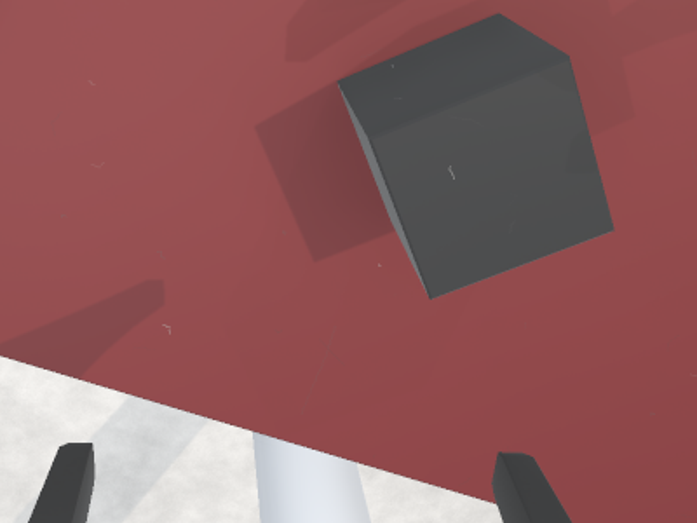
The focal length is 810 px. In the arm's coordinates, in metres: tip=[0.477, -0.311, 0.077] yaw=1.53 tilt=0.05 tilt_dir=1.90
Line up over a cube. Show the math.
Cube: at (480, 152)
Going straight down, the gripper lands at: (250, 172)
Offset right in the image ≈ 0.048 m
Offset up in the image ≈ 0.024 m
Image right, in the arm's axes = (cos(yaw), sin(yaw)) = (cos(1.53), sin(1.53)) = (0.041, 0.999)
Image up, in the arm's axes = (-sin(yaw), cos(yaw)) = (-0.999, 0.041)
Move = offset right × image right + offset up × image up = 0.048 × (0.041, 0.999) + 0.024 × (-0.999, 0.041) = (-0.022, 0.049) m
Target = tip + move = (0.477, -0.311) + (-0.022, 0.049) = (0.455, -0.262) m
Length of the move = √((-0.022)² + 0.049²) = 0.054 m
Already lined up (within 0.02 m)? 0.054 ≥ 0.02, so no
